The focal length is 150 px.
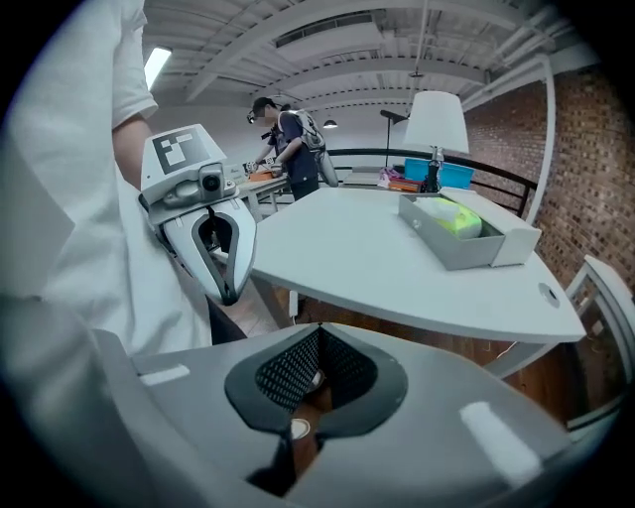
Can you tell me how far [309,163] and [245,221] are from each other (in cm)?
143.6

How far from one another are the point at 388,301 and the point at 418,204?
9.68 inches

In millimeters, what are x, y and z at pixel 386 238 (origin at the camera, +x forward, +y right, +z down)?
(292, 137, -28)

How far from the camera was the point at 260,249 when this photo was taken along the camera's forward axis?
0.971 feet

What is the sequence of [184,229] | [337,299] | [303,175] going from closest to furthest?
[184,229], [337,299], [303,175]

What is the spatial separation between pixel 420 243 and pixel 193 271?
346mm

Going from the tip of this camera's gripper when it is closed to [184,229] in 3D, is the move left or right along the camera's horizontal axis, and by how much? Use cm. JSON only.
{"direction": "left", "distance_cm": 12.1}

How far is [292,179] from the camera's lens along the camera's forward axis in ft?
4.645

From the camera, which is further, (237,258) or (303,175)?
(303,175)

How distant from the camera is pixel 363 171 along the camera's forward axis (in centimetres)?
105.2

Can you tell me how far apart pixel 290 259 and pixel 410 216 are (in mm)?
292

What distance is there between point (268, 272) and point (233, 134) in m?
4.309

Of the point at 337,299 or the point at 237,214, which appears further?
the point at 337,299

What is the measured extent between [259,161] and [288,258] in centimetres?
166.3

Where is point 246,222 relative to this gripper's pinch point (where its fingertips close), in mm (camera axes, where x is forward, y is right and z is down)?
(35, -67, -83)

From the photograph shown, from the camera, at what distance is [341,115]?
3862 millimetres

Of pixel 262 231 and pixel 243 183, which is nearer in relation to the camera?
pixel 262 231

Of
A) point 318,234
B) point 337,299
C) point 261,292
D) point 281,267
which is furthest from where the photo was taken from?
point 261,292

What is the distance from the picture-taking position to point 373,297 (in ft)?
0.602

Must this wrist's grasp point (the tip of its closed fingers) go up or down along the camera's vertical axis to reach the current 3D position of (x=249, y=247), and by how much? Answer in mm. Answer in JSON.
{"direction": "up", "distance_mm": 57}

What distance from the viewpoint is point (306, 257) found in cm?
26.3

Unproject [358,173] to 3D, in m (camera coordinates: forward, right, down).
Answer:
(1.032, 0.293, -0.593)

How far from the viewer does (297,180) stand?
1.396m

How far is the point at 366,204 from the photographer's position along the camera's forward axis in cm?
46.5

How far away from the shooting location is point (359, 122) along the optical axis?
3711 millimetres

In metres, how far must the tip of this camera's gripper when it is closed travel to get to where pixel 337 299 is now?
0.092

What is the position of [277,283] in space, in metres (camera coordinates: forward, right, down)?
(0.240, -0.070, 0.052)
